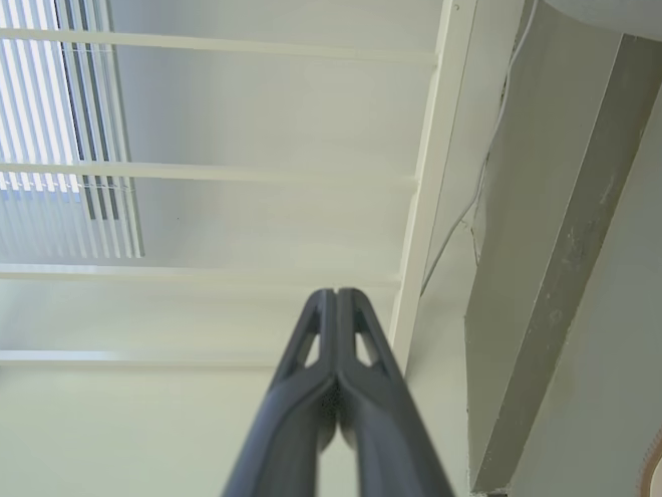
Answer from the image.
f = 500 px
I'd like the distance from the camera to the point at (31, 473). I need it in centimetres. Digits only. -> 90.5
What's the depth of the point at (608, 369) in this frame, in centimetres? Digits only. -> 70.6
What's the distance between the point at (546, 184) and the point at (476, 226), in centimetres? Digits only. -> 29.4
